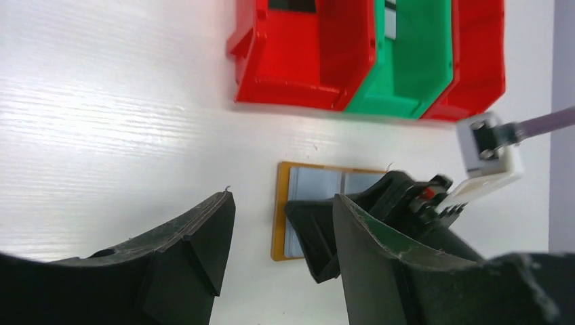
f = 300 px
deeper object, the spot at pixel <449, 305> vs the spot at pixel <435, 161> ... the spot at pixel <435, 161>
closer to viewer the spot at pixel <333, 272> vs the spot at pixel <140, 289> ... the spot at pixel <140, 289>
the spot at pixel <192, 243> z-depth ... 0.09m
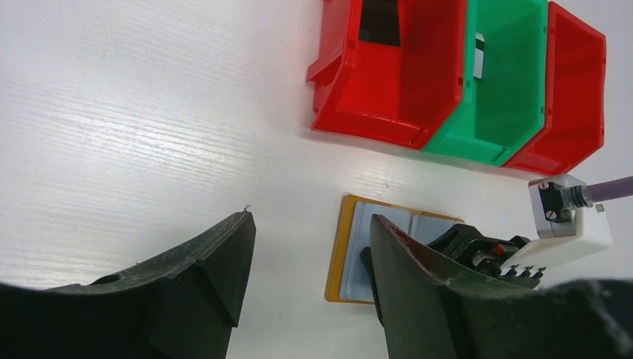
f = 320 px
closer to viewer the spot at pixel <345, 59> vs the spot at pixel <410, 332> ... the spot at pixel <410, 332>
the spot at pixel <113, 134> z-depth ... 0.23m
